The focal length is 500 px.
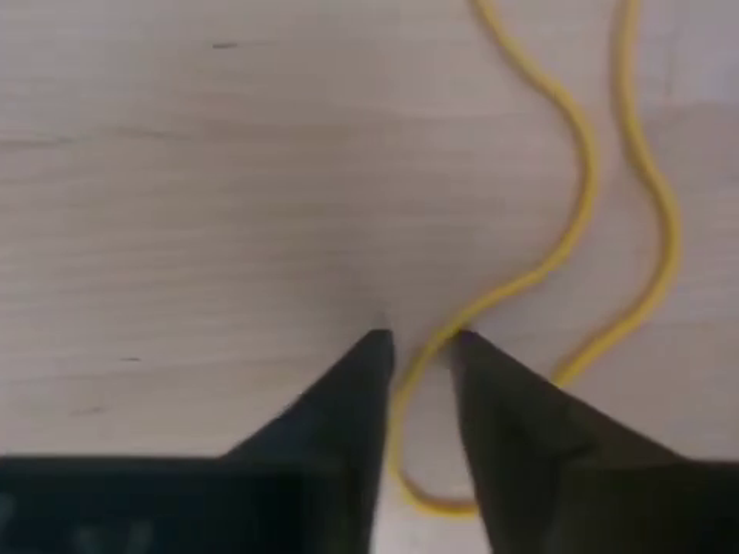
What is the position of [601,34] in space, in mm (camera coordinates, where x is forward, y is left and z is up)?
(78, -37, 38)

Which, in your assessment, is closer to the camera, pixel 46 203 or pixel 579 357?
pixel 46 203

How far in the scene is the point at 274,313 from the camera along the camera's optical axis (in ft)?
0.285

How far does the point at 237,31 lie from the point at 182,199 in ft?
0.088

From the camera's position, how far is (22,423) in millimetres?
88

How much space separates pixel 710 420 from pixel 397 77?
98mm

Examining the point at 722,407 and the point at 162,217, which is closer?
the point at 162,217

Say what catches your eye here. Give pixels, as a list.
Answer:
- yellow band [588,171]

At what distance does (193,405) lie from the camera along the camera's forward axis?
9.2 cm

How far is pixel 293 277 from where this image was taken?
0.278ft

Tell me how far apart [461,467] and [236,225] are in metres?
0.069

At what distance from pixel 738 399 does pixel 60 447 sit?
0.450 feet

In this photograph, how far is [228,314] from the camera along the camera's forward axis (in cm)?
8.6

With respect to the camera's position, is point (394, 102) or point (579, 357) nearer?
point (394, 102)

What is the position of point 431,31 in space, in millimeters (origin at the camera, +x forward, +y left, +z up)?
(76, -10, 37)

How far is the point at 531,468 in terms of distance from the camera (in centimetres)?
6.8

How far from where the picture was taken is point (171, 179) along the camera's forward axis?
7.9 centimetres

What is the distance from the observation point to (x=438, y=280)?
9.1cm
